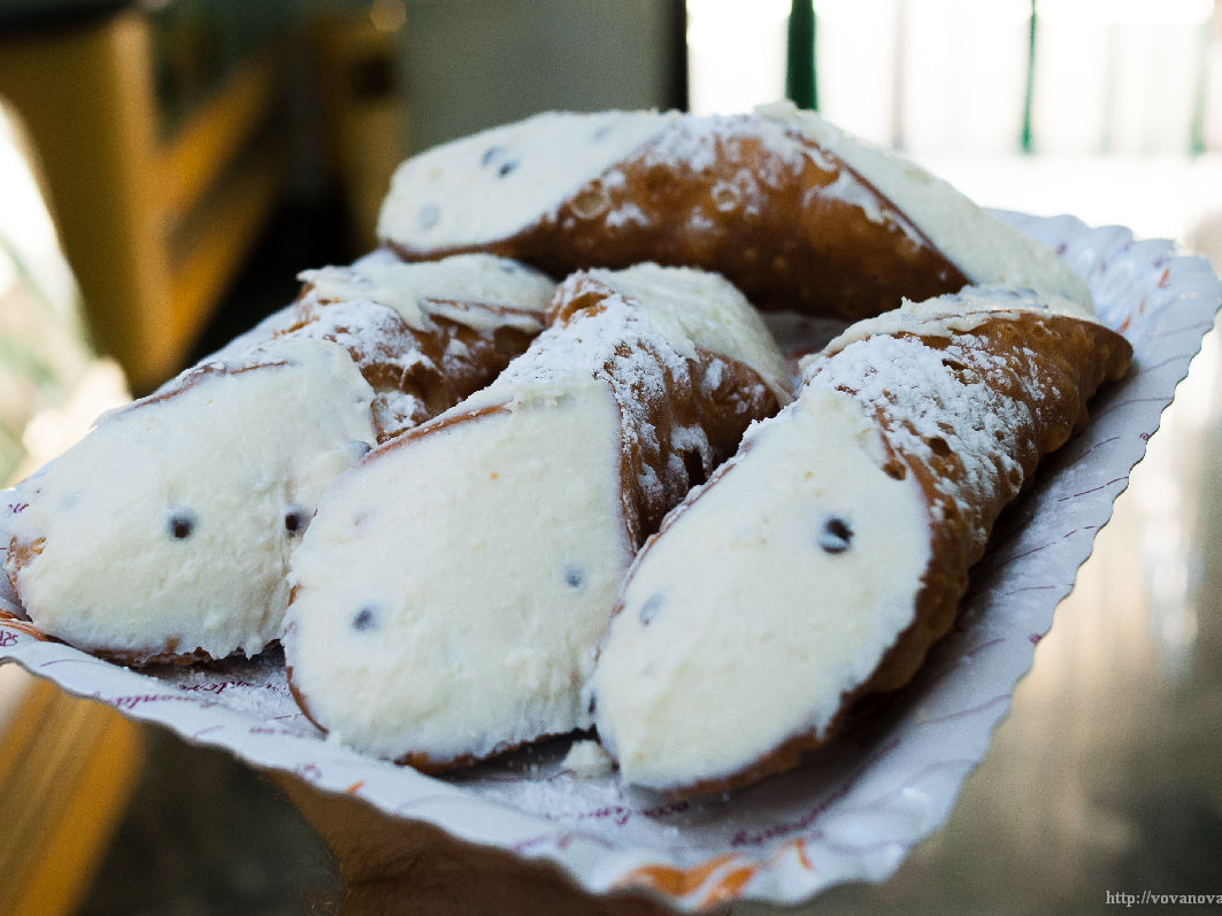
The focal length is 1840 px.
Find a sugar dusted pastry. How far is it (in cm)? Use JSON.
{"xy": [715, 209], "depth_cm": 41.8}
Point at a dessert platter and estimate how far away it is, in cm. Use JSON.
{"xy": [621, 502], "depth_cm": 32.0}
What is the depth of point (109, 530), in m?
0.33
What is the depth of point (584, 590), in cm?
31.2
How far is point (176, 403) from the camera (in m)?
0.34
